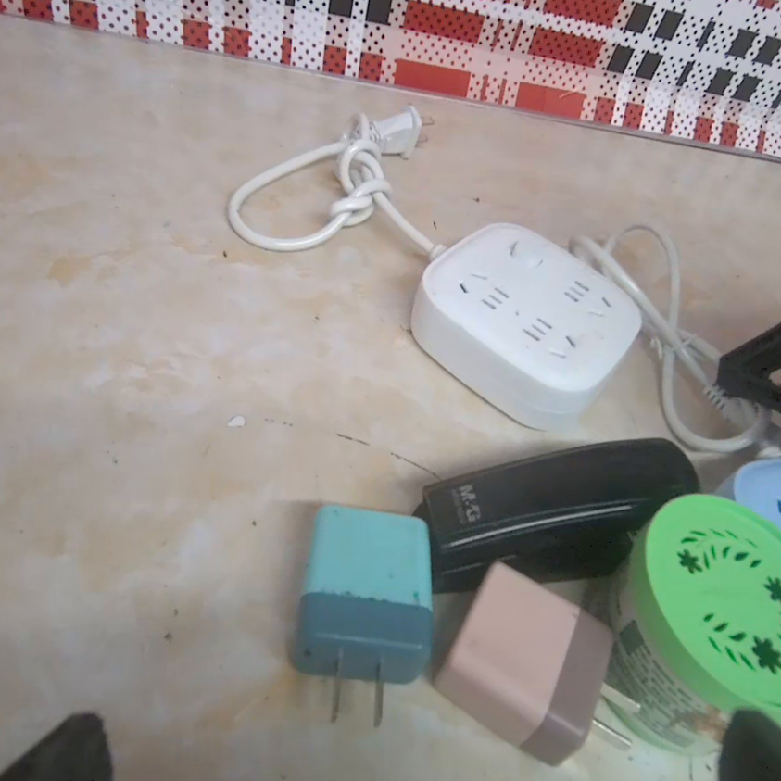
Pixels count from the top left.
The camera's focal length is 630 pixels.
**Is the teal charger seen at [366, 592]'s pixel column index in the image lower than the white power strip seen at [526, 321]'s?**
yes

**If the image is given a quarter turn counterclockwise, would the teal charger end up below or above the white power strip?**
below

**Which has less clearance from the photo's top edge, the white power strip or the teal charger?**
the white power strip

